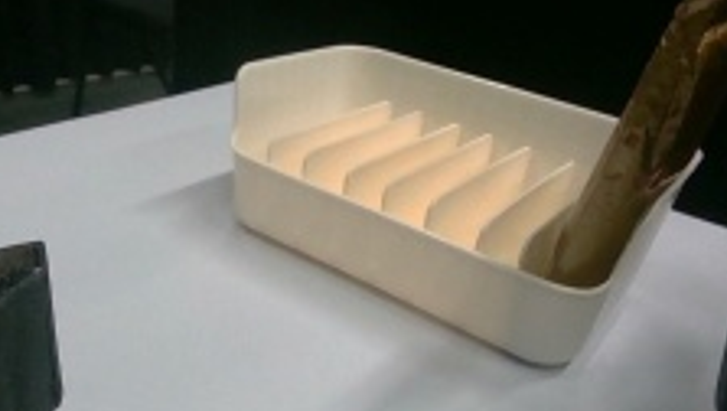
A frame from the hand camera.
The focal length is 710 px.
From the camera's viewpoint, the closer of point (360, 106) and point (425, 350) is point (425, 350).
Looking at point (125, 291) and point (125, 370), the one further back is point (125, 291).
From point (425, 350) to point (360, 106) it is 0.209 meters.
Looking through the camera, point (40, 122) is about 2.270 meters away.
